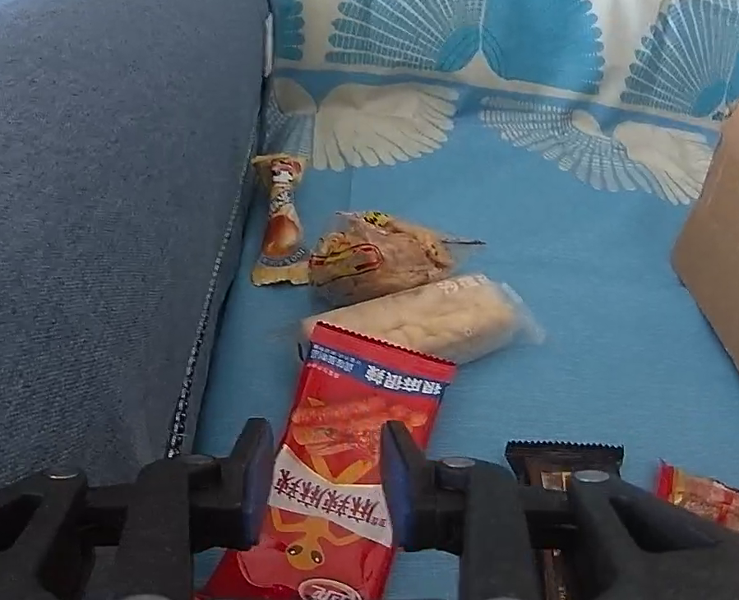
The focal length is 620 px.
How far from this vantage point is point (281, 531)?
0.689ft

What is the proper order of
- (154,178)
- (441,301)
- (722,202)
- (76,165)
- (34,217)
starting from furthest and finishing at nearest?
(722,202), (441,301), (154,178), (76,165), (34,217)

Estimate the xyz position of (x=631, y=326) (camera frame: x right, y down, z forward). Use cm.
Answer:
(15.6, 1.6, 34.0)

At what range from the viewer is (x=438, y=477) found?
4.04 inches

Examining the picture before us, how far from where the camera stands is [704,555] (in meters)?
0.067

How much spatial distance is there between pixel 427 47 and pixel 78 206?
0.440 m

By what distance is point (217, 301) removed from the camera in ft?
0.984

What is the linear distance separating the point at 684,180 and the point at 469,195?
22.9cm

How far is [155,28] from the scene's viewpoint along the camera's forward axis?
9.89 inches

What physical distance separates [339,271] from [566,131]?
1.150 ft

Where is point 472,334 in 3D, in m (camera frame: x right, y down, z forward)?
(0.050, 0.017, 0.294)

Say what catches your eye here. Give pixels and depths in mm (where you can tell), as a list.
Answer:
- red snack packet [355,461]: 232 mm
- dark bar [560,461]
- small red packet [720,501]: 232 mm
- brown cookie pack [376,254]: 289 mm
- small candy [282,223]: 354 mm
- pale wafer pack [437,316]: 294 mm

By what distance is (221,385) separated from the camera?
28.4cm

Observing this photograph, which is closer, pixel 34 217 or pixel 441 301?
pixel 34 217

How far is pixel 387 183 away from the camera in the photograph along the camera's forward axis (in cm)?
44.5

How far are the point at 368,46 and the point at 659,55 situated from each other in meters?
0.300

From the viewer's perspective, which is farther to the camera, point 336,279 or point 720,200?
point 720,200

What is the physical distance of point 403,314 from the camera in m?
0.293
